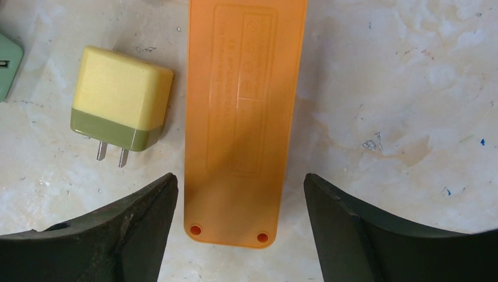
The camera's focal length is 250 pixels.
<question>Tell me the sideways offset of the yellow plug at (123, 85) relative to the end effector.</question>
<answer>left: 5.6 cm</answer>
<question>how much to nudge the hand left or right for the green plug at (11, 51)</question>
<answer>left: 12.7 cm</answer>
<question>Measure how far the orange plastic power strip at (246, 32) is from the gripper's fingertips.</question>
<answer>7.9 cm</answer>
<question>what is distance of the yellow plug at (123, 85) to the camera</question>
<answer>12.2 cm</answer>
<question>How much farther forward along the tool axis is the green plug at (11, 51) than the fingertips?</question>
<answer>4.7 cm</answer>
